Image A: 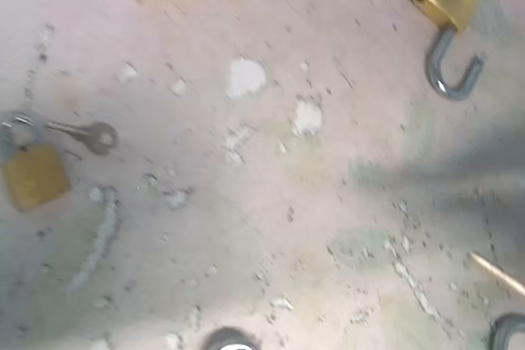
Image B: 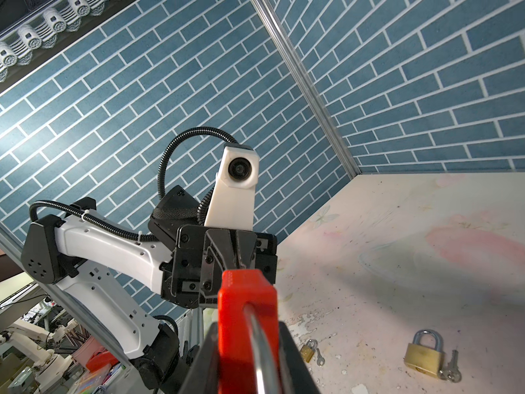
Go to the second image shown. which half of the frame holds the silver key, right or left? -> Right.
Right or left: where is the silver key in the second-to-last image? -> Left.
